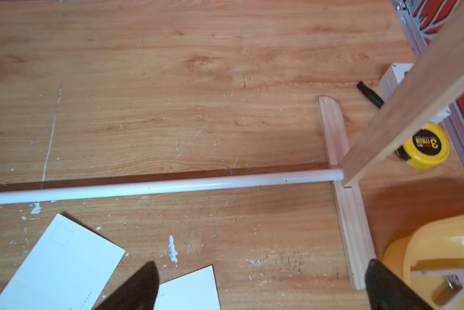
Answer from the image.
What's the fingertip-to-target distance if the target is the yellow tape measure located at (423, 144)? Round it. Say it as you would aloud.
eleven inches

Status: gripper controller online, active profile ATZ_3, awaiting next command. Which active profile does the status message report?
ATZ_3

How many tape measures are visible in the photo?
One tape measure.

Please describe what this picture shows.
The picture shows a worn wooden surface holding a long white rod, a wooden frame or stand, two white rectangular pieces, a yellow and black tape measure, and a yellow container at the right edge, with dark gripper tips at the bottom.

